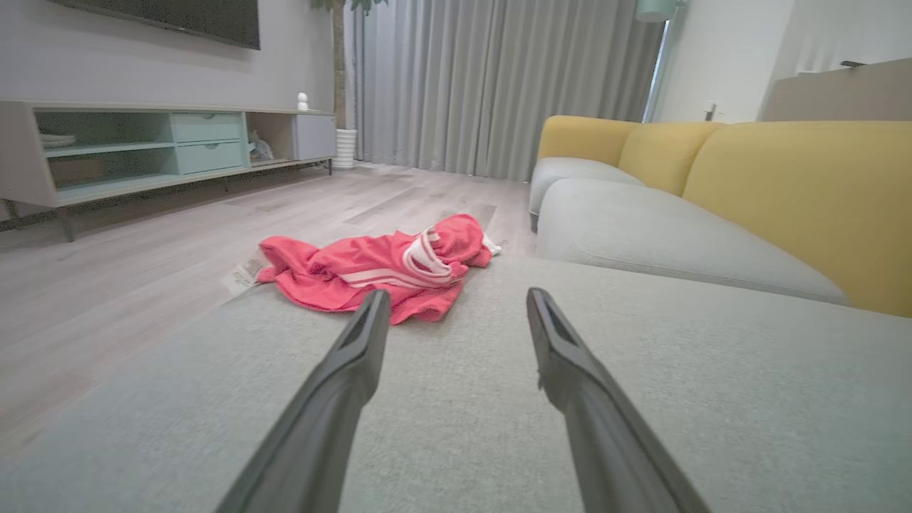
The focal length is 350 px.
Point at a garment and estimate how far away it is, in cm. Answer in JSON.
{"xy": [370, 267], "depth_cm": 37.2}
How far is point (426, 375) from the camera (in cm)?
26.4
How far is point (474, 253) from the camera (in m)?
0.440
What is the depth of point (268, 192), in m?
2.233
